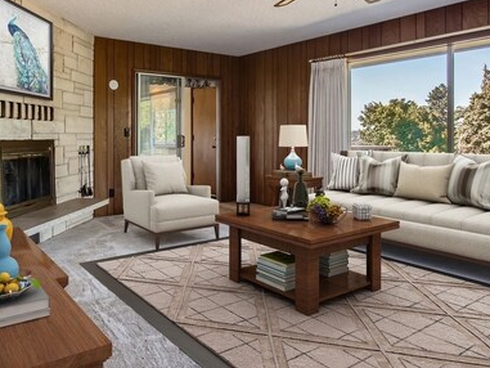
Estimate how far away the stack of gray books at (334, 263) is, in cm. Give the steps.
Opposite edges: (319, 263), (349, 263)
True size: about 21.0 cm
Size in pixels = 349 - 319 = 30 px
Focal length: about 410 px
Distance = focal length * true size / size in pixels = 410 * 21.0 / 30 = 287.0 cm
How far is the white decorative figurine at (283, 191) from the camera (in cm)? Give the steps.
Opposite edges: (284, 177), (283, 208)
True size: about 23.1 cm
Size in pixels = sqrt((284 - 283)^2 + (208 - 177)^2) = 31 px
Distance = focal length * true size / size in pixels = 410 * 23.1 / 31 = 305.5 cm
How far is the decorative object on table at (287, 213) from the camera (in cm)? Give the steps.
Opposite edges: (271, 212), (308, 214)
True size: about 25.9 cm
Size in pixels = sqrt((308 - 271)^2 + (214 - 212)^2) = 37 px
Distance = focal length * true size / size in pixels = 410 * 25.9 / 37 = 287.0 cm
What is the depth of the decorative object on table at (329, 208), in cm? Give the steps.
Opposite edges: (309, 202), (339, 220)
True size: about 23.2 cm
Size in pixels = sqrt((339 - 309)^2 + (220 - 202)^2) = 35 px
Distance = focal length * true size / size in pixels = 410 * 23.2 / 35 = 271.8 cm
